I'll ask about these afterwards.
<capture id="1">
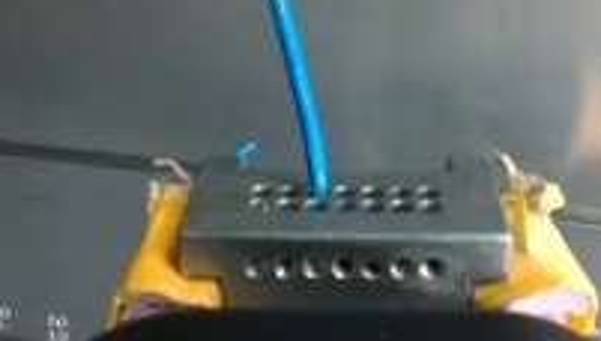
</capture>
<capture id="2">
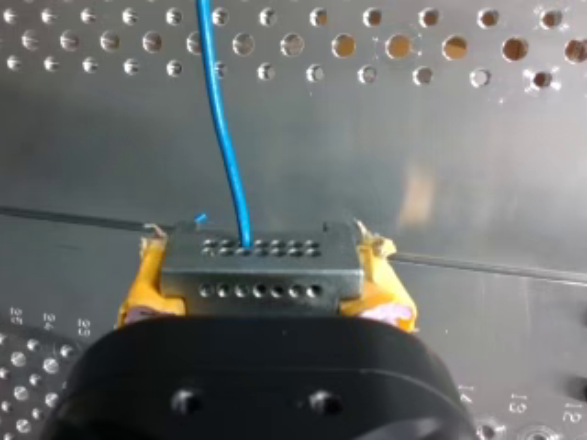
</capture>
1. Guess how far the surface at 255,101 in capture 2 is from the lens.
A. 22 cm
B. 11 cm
A.
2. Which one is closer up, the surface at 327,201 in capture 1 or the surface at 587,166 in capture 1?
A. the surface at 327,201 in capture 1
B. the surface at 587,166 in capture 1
A.
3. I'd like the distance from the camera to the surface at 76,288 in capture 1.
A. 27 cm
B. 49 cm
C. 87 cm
A.
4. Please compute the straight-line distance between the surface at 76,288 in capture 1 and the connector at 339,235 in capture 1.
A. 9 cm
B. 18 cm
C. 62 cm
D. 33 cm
B.
